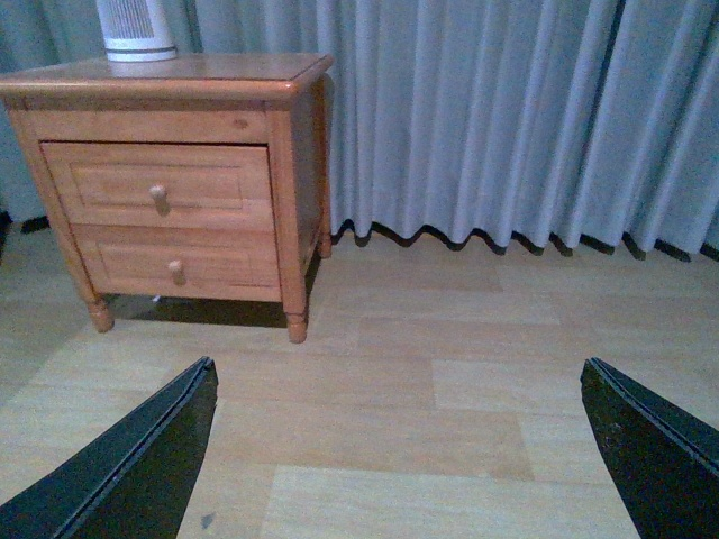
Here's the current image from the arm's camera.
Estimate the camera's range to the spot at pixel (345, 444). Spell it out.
twenty-eight inches
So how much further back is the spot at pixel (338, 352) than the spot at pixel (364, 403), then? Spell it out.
five inches
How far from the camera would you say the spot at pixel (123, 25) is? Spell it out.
thirty-one inches
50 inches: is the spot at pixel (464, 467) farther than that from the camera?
no
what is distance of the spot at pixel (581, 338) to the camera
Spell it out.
thirty-eight inches
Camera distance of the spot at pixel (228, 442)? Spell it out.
twenty-eight inches
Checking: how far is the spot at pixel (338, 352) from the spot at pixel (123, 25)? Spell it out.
twenty-nine inches
